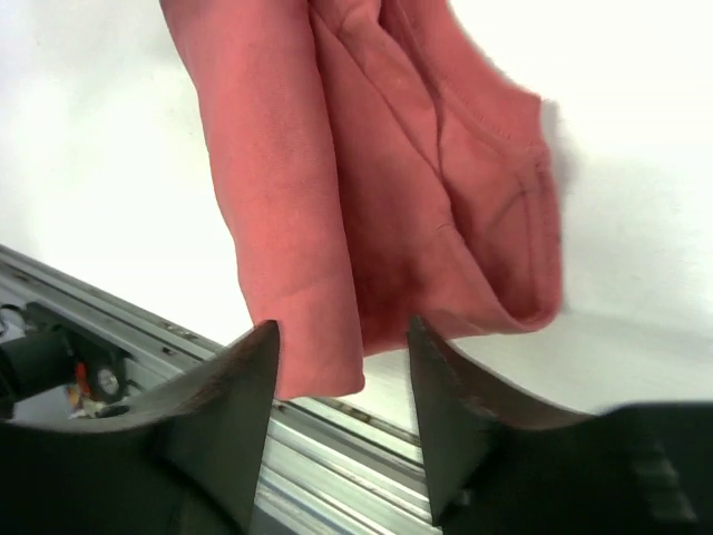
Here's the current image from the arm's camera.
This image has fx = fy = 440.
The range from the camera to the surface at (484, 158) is nineteen centimetres.
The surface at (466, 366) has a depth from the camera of ten centimetres.
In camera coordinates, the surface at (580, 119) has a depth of seventeen centimetres.
